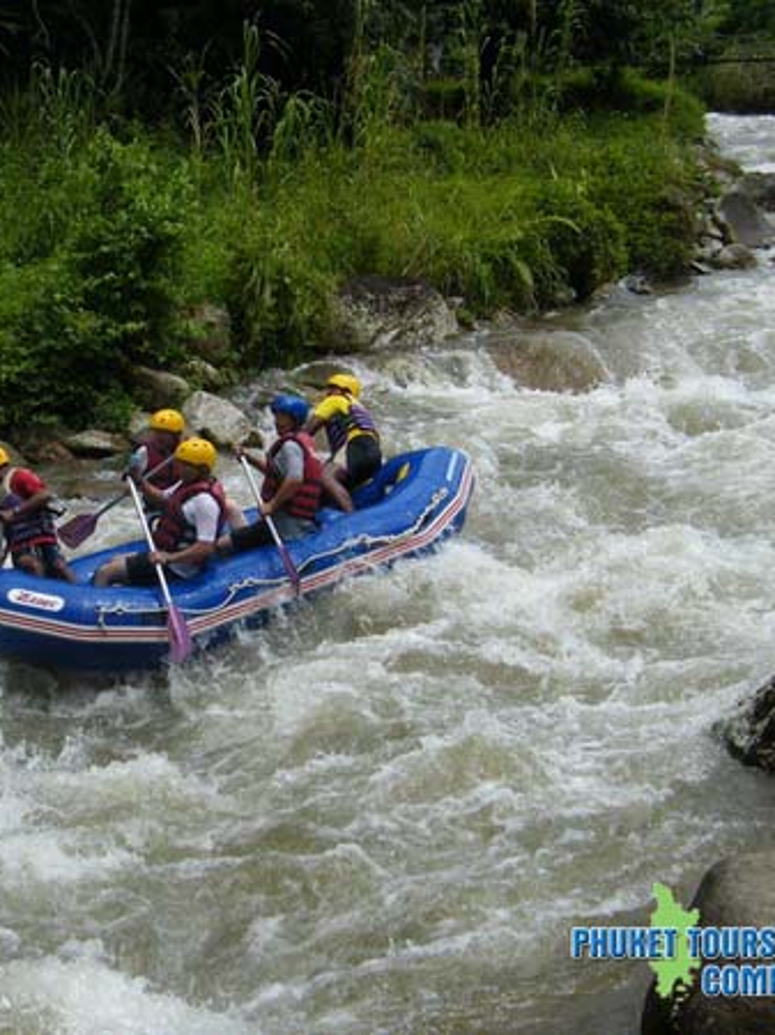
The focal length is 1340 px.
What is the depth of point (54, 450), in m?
10.125
